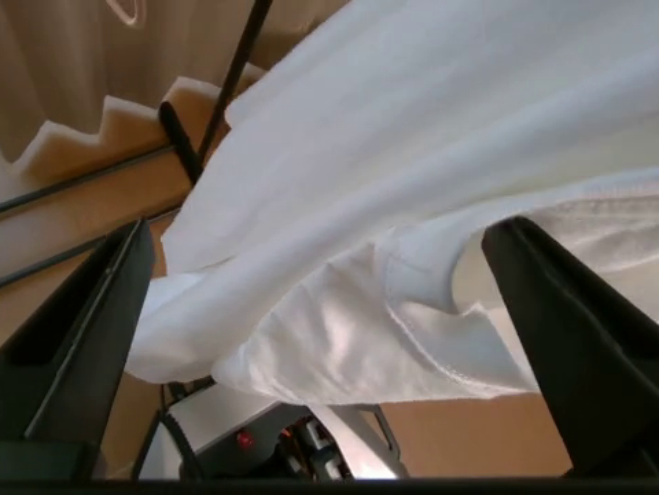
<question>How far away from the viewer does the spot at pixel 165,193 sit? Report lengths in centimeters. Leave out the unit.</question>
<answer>120</answer>
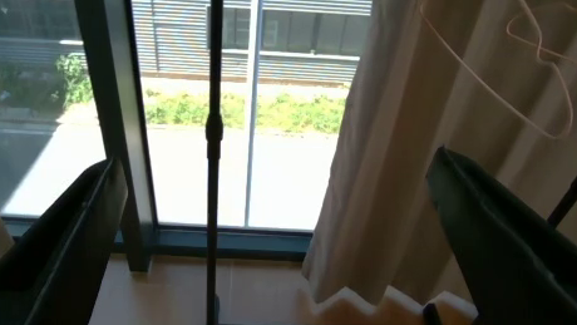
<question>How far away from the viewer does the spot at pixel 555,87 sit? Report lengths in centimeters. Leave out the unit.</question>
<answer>97</answer>
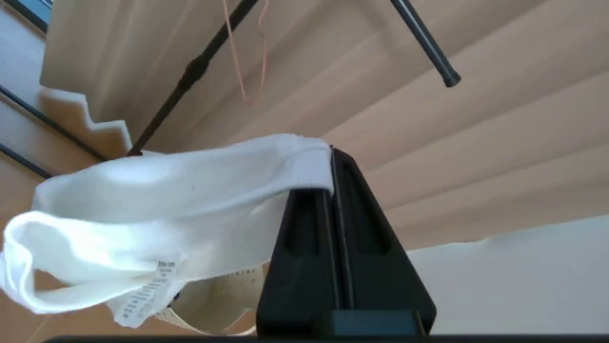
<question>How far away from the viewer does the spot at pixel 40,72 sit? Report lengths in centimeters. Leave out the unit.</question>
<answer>113</answer>
